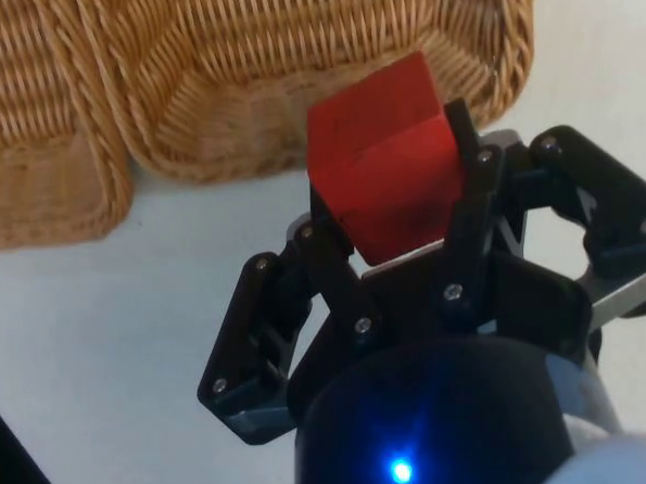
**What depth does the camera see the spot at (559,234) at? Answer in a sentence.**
As far as I can tell, the spot at (559,234) is 42.3 cm from the camera.

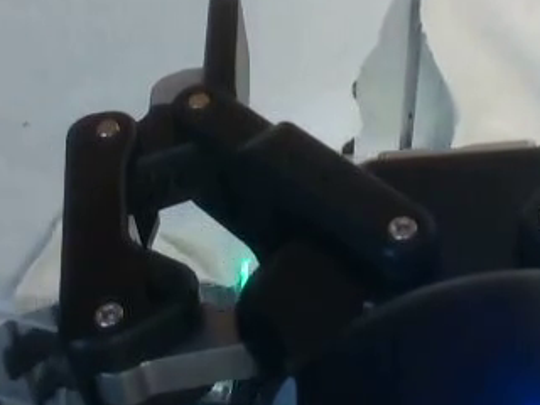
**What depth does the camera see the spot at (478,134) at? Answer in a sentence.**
As far as I can tell, the spot at (478,134) is 66.6 cm from the camera.

